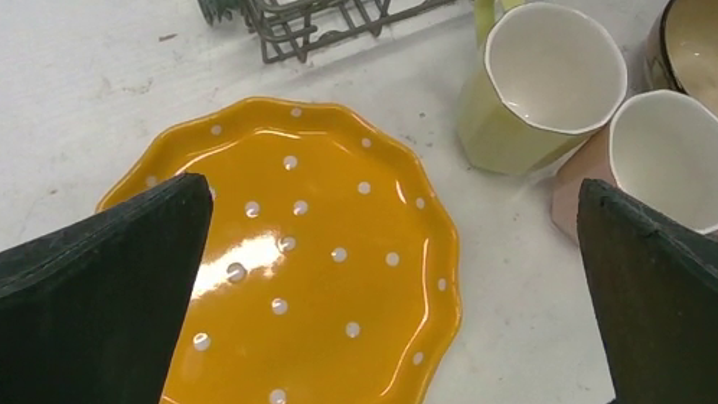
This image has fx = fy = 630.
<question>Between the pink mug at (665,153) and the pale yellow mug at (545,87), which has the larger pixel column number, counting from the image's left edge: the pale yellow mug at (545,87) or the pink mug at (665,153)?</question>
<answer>the pink mug</answer>
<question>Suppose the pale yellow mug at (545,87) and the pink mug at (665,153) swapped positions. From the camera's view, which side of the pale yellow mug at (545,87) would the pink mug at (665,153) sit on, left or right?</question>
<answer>left</answer>
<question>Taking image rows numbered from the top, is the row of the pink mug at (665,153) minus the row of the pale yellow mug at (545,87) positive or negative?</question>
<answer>positive</answer>
